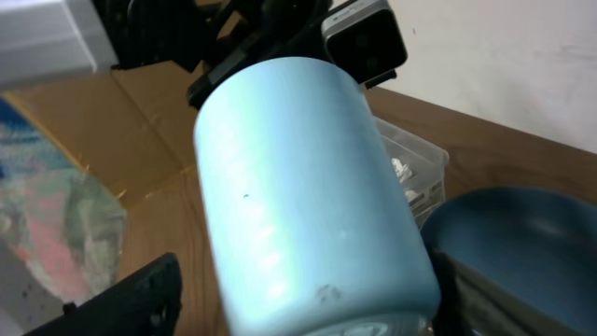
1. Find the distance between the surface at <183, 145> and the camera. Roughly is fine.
89 cm
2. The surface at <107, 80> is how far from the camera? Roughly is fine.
75 cm
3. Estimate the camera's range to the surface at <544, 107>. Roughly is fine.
46 cm
